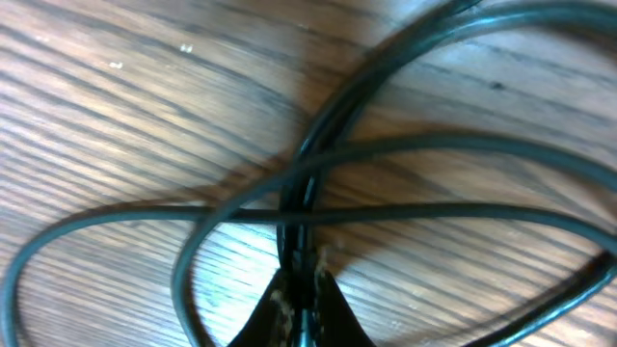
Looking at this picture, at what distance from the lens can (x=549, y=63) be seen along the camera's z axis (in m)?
0.071

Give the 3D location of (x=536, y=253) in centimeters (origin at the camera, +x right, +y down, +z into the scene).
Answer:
(6.6, 2.3, 9.0)

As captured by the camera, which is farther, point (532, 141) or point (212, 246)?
point (212, 246)

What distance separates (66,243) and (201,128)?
66 mm

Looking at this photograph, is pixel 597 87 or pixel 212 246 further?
pixel 212 246

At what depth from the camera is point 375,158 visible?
83 millimetres

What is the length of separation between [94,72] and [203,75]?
29mm

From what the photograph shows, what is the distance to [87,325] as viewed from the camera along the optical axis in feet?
0.386

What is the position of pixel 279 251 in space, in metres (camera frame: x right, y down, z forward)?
(-0.009, 0.023, 0.096)

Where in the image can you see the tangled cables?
(308, 161)

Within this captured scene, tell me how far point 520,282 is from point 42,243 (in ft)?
0.503

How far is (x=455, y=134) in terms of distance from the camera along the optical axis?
7.9 centimetres

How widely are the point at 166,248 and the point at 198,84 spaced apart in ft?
0.177

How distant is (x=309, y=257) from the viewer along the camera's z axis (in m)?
0.091

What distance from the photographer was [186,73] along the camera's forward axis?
7.9cm

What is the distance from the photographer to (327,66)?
0.076m

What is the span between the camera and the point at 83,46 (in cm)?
7.9
